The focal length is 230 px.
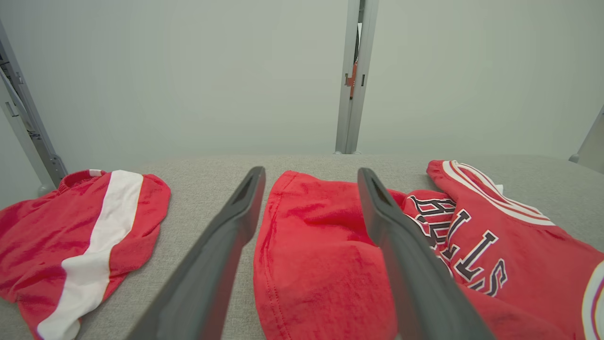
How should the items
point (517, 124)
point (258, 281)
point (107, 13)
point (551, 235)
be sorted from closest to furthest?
point (258, 281) → point (551, 235) → point (107, 13) → point (517, 124)

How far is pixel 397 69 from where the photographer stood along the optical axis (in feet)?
2.30

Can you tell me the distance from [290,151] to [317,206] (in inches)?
20.56

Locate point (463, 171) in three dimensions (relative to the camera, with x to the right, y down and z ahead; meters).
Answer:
(0.237, 0.013, 0.330)

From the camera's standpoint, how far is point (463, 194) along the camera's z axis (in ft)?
0.90

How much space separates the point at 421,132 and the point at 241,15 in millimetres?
677

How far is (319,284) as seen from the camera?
0.19 meters

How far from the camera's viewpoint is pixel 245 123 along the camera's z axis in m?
0.75

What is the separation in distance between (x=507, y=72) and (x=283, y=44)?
28.67 inches

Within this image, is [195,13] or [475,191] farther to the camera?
[195,13]

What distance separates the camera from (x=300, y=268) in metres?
0.20

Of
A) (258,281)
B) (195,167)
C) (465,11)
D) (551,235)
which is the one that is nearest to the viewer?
(258,281)

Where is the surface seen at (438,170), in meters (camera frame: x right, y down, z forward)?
(0.216, 0.012, 0.358)

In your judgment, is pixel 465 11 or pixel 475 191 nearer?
pixel 475 191

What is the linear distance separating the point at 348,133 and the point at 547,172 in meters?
0.50

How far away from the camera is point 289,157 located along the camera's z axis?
1.574 feet

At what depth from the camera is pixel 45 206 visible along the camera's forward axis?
0.882 feet

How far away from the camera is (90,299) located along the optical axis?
19.5 centimetres

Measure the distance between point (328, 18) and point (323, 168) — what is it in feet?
1.51

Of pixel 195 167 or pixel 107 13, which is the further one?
pixel 107 13

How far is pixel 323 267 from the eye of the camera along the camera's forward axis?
0.637 ft

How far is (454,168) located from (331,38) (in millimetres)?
500

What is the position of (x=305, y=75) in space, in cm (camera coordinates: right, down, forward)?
(1.4, -26.3, 69.5)
